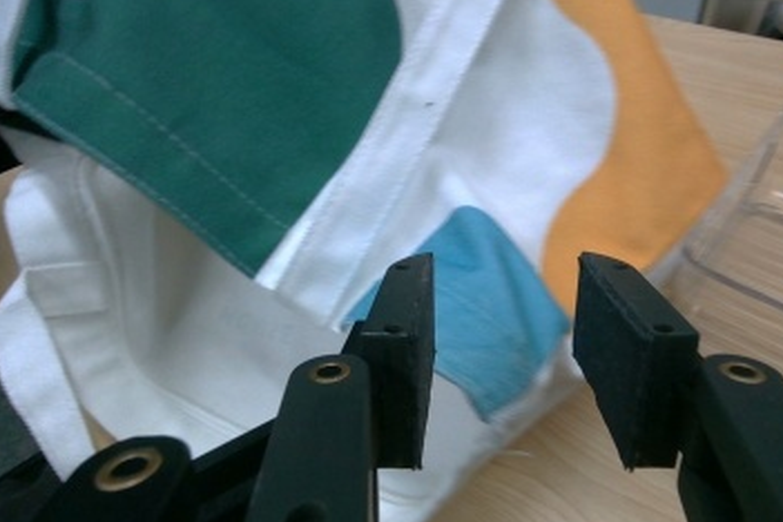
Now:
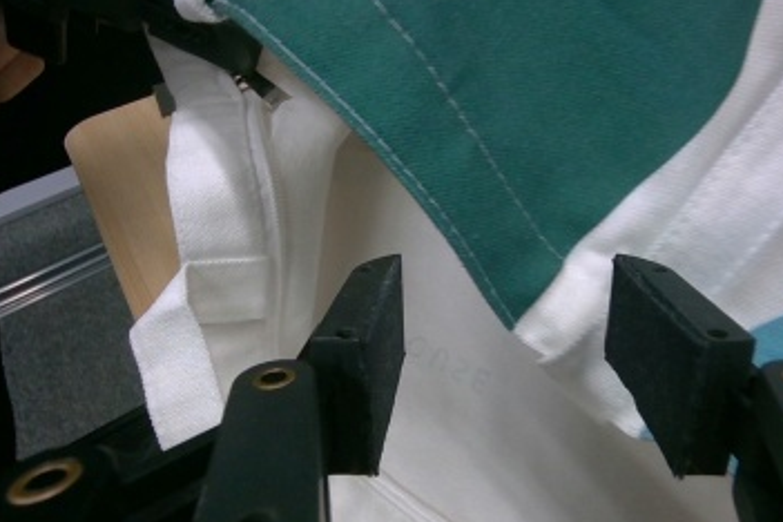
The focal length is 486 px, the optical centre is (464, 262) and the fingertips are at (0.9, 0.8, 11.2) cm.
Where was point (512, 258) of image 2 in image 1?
[243, 231]
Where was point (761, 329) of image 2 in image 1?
[420, 247]
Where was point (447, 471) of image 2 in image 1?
[262, 402]
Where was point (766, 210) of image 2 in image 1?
[395, 170]
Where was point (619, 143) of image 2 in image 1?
[318, 146]
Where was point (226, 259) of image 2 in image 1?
[61, 265]
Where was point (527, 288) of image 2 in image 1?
[260, 249]
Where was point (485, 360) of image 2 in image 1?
[287, 318]
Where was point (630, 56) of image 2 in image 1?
[311, 88]
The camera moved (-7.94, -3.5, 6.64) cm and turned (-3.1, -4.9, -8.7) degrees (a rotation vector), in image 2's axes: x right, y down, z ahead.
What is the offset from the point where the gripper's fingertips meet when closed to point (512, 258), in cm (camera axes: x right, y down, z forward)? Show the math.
In image 1: (243, 231)
Lens distortion: small
With the camera's turn undone = (243, 231) rotated by (3.1, 4.9, 8.7) degrees = (299, 177)
Parallax in x = 299 − 512 = -213 px
Pixels from centre = 299 − 464 = -165 px
Depth = (focal length × move right − pixels from centre × move ahead) ÷ parallax = (486 × (-7.94) − (-165) × 6.64) ÷ (-213) = (-3858.84 − (-1095.6)) ÷ (-213) = -2763.24 ÷ (-213) = 13.0 cm
Right of the camera = (x − centre x) × depth ÷ focal length = (512 − 464) × 13.0 ÷ 486 = 1.3 cm
Down from the camera = (y − centre y) × depth ÷ focal length = (258 − 262) × 13.0 ÷ 486 = -0.1 cm
From the fingertips = (right, down, depth) − fingertips = (1.3, -0.1, 13.0) − (0.9, 0.8, 11.2) = (0.4, -0.9, 1.8) cm
Would closing now pinch that exact spot? no
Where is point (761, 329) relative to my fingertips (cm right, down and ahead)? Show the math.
In image 1: (420, 247)
Lens distortion: small
With the camera's turn undone = (420, 247) rotated by (3.1, 4.9, 8.7) degrees = (466, 217)
Parallax in x = 466 − 761 = -295 px
Pixels from centre = 466 − 464 = 2 px
Depth = (focal length × move right − pixels from centre × move ahead) ÷ parallax = (486 × (-7.94) − 2 × 6.64) ÷ (-295) = (-3858.84 − 13.28) ÷ (-295) = -3872.12 ÷ (-295) = 13.1 cm
Right of the camera = (x − centre x) × depth ÷ focal length = (761 − 464) × 13.1 ÷ 486 = 8.0 cm
Down from the camera = (y − centre y) × depth ÷ focal length = (329 − 262) × 13.1 ÷ 486 = 1.8 cm
From the fingertips = (right, down, depth) − fingertips = (8.0, 1.8, 13.1) − (0.9, 0.8, 11.2) = (7.1, 1.0, 1.9) cm
Would closing now pinch that exact spot? no
